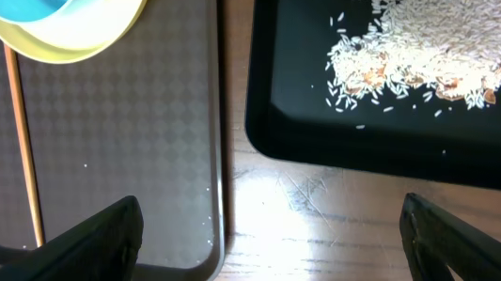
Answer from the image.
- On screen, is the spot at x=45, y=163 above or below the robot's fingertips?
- Above.
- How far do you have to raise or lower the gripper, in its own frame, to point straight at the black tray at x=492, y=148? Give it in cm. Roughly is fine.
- 5 centimetres down.
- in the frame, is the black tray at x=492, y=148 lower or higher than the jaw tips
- Higher.
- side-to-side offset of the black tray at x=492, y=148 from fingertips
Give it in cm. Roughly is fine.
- 17 centimetres to the right.
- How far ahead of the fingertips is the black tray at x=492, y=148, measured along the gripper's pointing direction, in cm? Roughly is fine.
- About 12 centimetres.
